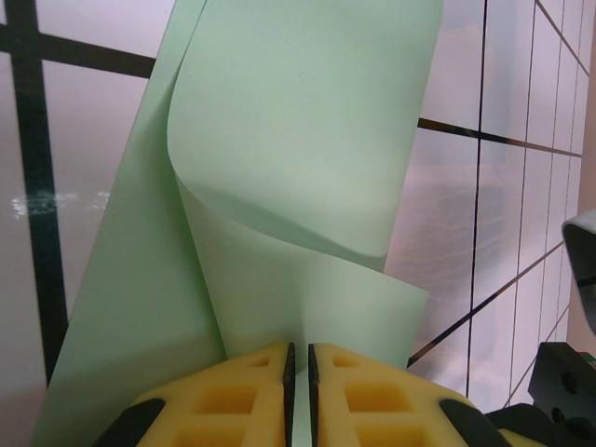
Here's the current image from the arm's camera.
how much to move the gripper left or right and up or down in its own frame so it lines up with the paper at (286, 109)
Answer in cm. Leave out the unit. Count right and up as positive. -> -0.4, 5.7
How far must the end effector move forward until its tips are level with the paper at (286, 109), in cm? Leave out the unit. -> 2.9
